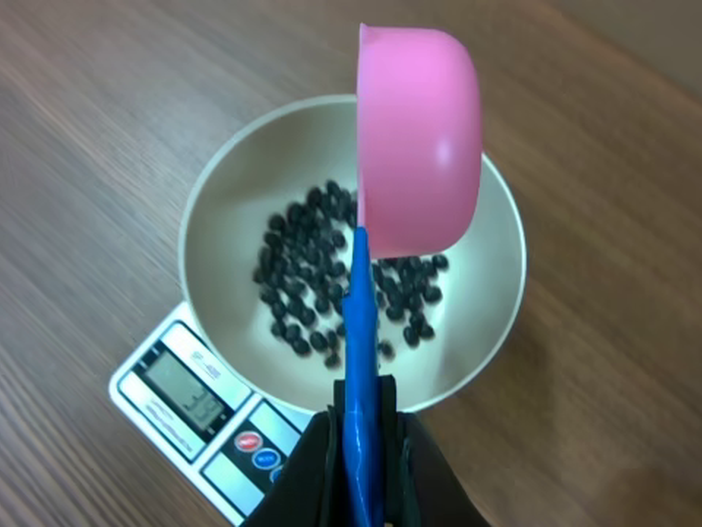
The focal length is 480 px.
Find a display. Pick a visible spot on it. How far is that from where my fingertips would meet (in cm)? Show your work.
Where the fingertips would meet: pixel (368, 437), depth ≈ 9.5 cm
Display: pixel (167, 374), depth ≈ 28.5 cm
Ahead = object depth − fingertip depth = 28.5 − 9.5 = 19.0 cm
Right of the fingertips ≈ -12.2 cm
Down from the fingertips ≈ 3.2 cm
Total distance = √(ahead² + right² + down²) = √(19.0² + (-12.2)² + 3.2²) = 22.8 cm
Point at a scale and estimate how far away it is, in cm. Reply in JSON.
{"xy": [225, 436], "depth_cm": 27.5}
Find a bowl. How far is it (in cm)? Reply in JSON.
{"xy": [291, 152], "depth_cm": 27.2}
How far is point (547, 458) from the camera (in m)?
0.30
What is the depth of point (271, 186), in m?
0.28
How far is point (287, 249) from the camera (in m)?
0.29
